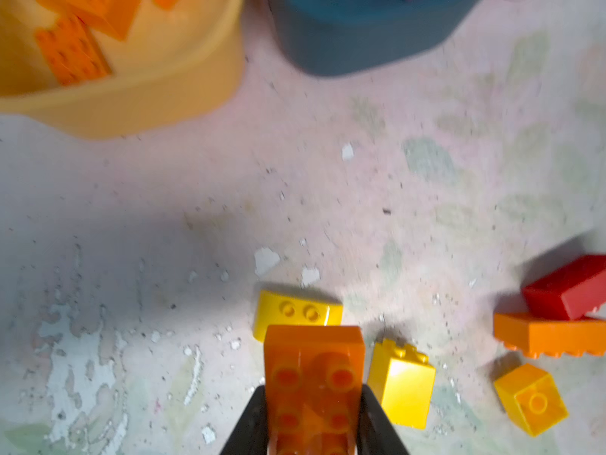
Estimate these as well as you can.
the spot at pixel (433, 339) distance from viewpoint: 18.7 cm
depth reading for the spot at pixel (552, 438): 18.6 cm
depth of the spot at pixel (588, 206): 19.9 cm
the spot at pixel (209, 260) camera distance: 18.3 cm
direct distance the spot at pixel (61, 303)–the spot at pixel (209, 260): 10.3 cm
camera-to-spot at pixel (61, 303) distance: 17.8 cm
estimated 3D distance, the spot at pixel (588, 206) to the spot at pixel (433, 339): 16.2 cm
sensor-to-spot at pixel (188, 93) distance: 16.1 cm
